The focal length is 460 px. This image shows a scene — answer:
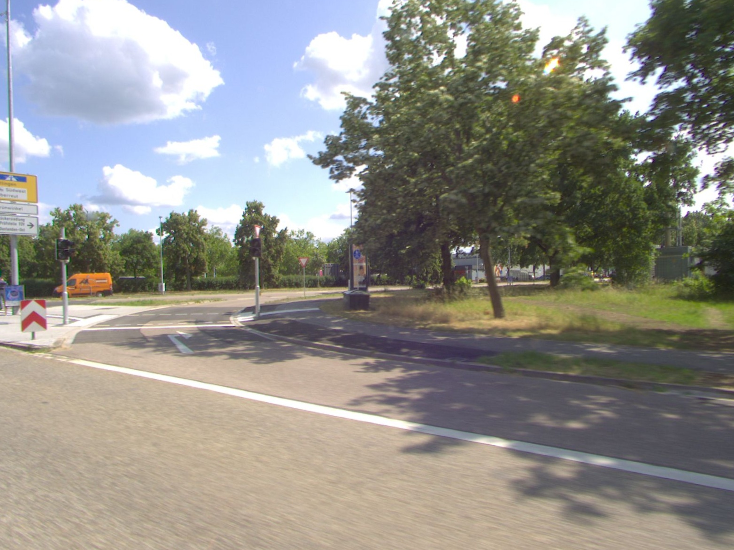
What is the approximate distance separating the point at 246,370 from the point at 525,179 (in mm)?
8125

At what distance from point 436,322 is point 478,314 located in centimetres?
336

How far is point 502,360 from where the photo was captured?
8530mm

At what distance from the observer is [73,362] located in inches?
353

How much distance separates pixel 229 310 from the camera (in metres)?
23.4

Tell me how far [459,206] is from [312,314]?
325 inches

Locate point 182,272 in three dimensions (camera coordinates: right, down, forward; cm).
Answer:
(-2340, -22, 5908)

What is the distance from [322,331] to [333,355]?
336 centimetres

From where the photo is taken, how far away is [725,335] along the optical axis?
38.2 ft

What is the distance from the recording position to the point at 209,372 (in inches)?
316

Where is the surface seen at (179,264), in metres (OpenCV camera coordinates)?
(-23.27, -1.17, 57.81)

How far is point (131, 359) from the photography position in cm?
932

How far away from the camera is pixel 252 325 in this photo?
1615 cm

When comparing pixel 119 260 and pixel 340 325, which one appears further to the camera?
pixel 119 260

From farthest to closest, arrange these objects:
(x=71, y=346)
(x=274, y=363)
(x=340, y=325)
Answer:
1. (x=340, y=325)
2. (x=71, y=346)
3. (x=274, y=363)

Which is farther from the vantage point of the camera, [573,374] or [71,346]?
[71,346]

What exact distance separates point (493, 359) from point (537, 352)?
1128mm

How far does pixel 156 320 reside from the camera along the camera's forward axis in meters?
18.5

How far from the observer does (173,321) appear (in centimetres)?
1813

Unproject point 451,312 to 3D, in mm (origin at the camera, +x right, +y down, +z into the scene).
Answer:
(3151, 1324, 16959)

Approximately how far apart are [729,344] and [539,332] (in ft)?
13.6

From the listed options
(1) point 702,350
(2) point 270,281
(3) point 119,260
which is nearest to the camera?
(1) point 702,350

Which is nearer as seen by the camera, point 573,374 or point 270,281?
point 573,374
